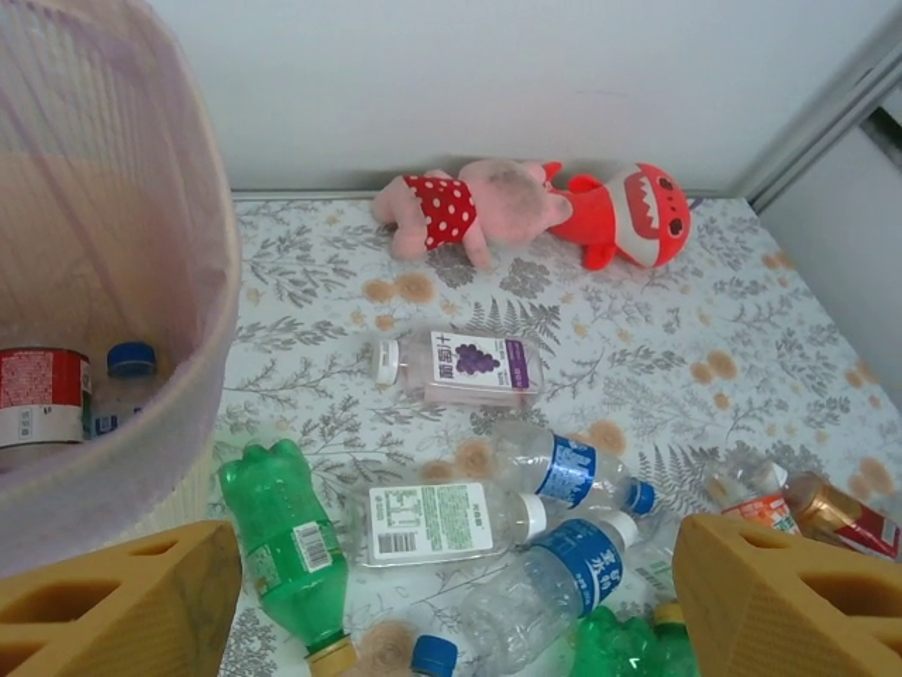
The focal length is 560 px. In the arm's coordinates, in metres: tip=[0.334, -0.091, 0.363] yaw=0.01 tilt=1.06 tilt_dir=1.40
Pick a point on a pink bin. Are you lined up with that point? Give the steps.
Pink bin: at (169, 282)
Spot straight below the gripper: (305, 664)
Offset right in the image ≈ -0.123 m
Offset up in the image ≈ 0.211 m
Image right, in the arm's axes = (cos(yaw), sin(yaw)) = (cos(0.01), sin(0.01)) = (1.000, 0.010)
Image up, in the arm's axes = (-sin(yaw), cos(yaw)) = (-0.010, 1.000)
Move = offset right × image right + offset up × image up = -0.123 × (1.000, 0.010) + 0.211 × (-0.010, 1.000) = (-0.125, 0.210) m
Target = tip + move = (0.334, -0.091) + (-0.125, 0.210) = (0.209, 0.119) m
Length of the move = √((-0.125)² + 0.210²) = 0.244 m
Lined up (within 0.02 m)? 0.244 ≥ 0.02, so no
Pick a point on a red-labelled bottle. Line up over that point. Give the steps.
Red-labelled bottle: at (40, 395)
Spot straight below the gripper: (305, 664)
Offset right in the image ≈ -0.189 m
Offset up in the image ≈ 0.142 m
Image right, in the arm's axes = (cos(yaw), sin(yaw)) = (cos(0.01), sin(0.01)) = (1.000, 0.010)
Image up, in the arm's axes = (-sin(yaw), cos(yaw)) = (-0.010, 1.000)
Move = offset right × image right + offset up × image up = -0.189 × (1.000, 0.010) + 0.142 × (-0.010, 1.000) = (-0.190, 0.140) m
Target = tip + move = (0.334, -0.091) + (-0.190, 0.140) = (0.144, 0.049) m
Length of the move = √((-0.190)² + 0.140²) = 0.236 m
Lined up to begin with (within 0.02 m)? 0.236 ≥ 0.02, so no
